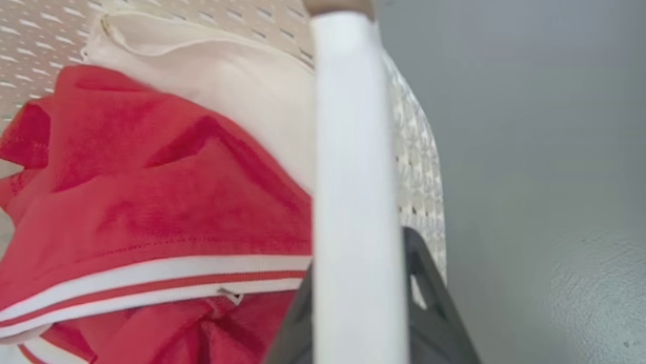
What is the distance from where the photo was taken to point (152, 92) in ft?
0.62

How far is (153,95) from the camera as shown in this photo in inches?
7.41

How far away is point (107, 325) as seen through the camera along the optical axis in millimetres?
175

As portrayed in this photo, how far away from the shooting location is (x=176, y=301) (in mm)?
172

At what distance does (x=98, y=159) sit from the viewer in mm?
187

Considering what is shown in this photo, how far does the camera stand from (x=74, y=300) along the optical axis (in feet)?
0.56

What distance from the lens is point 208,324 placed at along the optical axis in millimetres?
173

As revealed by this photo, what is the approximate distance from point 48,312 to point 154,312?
0.04 metres

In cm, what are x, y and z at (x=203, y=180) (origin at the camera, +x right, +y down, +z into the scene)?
(-3.9, 0.0, 17.4)

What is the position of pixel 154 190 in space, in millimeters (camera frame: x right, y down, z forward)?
(-55, 3, 172)

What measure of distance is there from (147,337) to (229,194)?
5.4cm

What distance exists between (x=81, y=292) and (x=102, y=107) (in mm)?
65

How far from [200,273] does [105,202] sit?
0.04 m

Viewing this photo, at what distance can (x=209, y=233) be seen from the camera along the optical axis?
170 mm

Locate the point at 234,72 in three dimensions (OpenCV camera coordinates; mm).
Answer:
(-31, -39, 186)

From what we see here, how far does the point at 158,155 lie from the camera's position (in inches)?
7.17
